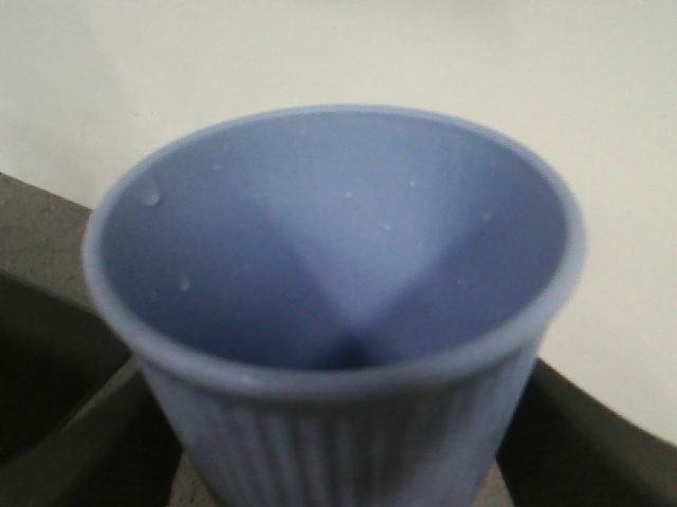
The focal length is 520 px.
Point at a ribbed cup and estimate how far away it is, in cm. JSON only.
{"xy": [339, 318], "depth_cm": 14.6}
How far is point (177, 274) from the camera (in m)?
0.106
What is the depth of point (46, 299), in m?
0.361
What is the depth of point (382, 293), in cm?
14.0
